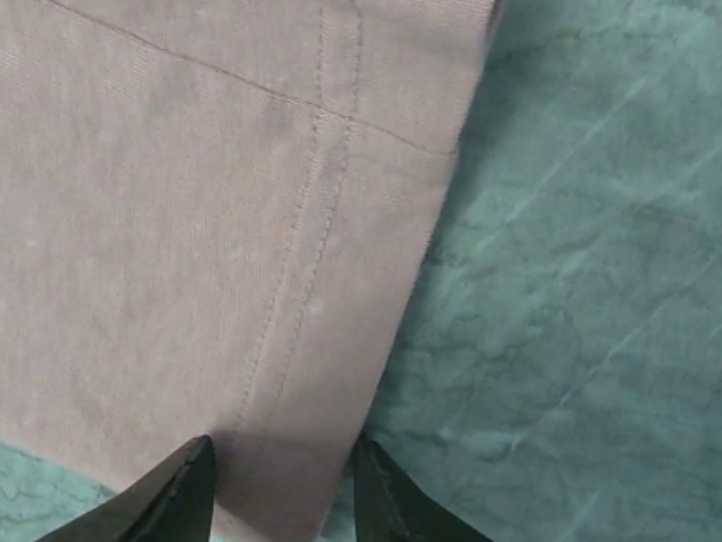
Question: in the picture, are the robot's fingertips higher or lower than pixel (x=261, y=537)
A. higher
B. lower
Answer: A. higher

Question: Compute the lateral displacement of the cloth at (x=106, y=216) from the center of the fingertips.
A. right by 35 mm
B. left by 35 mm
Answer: B. left by 35 mm

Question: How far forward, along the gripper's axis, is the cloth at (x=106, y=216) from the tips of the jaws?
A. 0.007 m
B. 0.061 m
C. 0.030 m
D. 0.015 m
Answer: C. 0.030 m

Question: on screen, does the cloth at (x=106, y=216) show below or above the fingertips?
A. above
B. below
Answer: A. above

